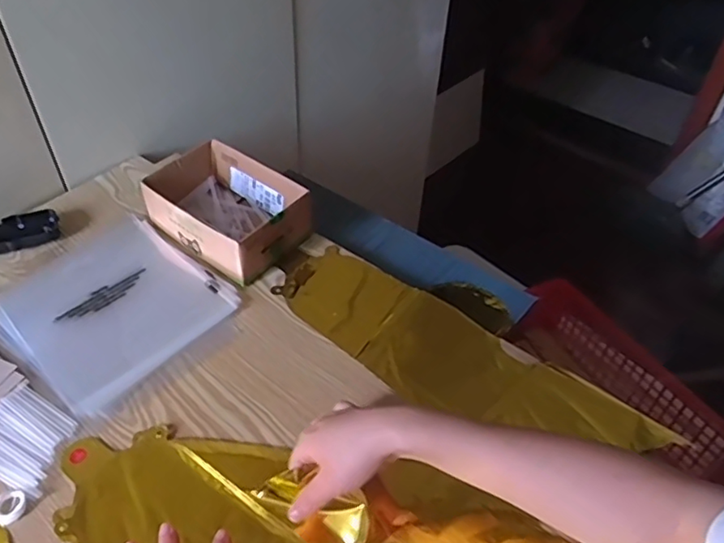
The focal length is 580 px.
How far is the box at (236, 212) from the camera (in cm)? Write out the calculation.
Edges: (163, 165), (292, 249)
Actual size ~ 18.8 cm
Apparent size = sqrt((292 - 163)**2 + (249 - 165)**2) = 154 px
Distance from the camera = focal length * actual size / apparent size = 580 * 18.8 / 154 = 70.8 cm
